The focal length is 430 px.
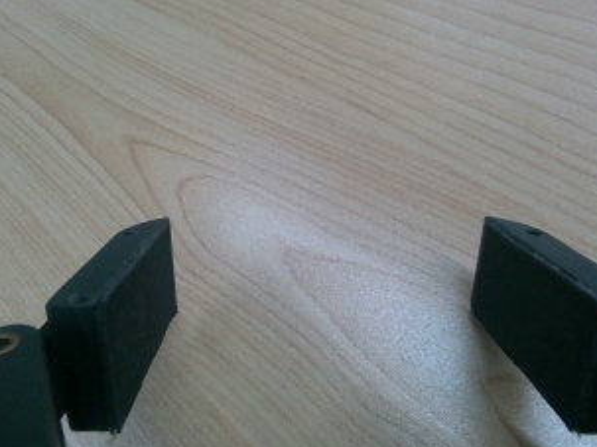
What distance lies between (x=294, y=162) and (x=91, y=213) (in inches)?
2.60

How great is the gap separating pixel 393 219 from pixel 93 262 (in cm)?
7.8

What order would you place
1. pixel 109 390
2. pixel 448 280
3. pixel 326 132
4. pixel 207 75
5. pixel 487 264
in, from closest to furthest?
1. pixel 109 390
2. pixel 487 264
3. pixel 448 280
4. pixel 326 132
5. pixel 207 75

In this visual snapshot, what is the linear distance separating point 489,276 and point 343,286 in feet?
0.123

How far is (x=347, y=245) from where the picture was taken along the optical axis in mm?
118

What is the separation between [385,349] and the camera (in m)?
0.102

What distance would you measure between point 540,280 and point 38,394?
2.98 inches

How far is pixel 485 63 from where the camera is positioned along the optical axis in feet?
0.482

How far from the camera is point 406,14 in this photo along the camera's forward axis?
165 millimetres

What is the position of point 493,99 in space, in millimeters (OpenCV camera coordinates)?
(63, -40, 138)

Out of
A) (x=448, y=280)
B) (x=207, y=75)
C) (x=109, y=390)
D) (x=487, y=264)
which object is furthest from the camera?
(x=207, y=75)

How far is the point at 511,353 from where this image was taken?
89mm

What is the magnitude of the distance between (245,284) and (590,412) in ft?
0.253

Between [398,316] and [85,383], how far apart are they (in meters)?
0.071

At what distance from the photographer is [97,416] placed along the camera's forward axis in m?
0.065

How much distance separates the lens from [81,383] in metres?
0.064

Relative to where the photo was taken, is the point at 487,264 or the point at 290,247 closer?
the point at 487,264

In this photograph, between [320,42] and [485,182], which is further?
[320,42]

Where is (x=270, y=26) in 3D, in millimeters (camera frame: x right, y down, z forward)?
(-11, -80, 172)

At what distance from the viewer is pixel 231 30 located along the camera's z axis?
17.3cm

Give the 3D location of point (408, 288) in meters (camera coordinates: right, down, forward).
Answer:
(0.028, 0.016, 0.109)

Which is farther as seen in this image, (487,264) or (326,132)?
(326,132)

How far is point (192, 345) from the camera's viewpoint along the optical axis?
4.25 inches
